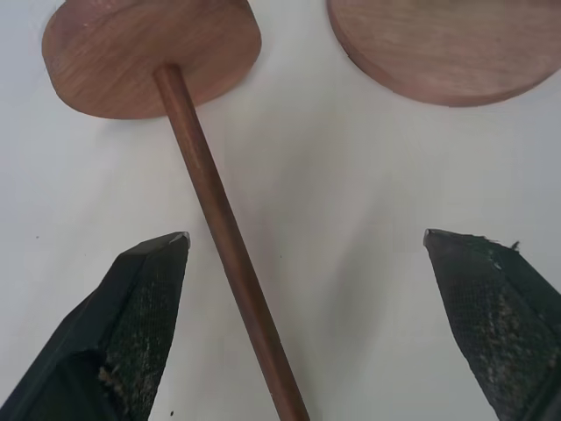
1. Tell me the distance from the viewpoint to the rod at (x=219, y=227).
Around 133 mm.
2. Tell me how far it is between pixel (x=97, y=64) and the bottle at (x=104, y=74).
There isn't a bottle in this view.
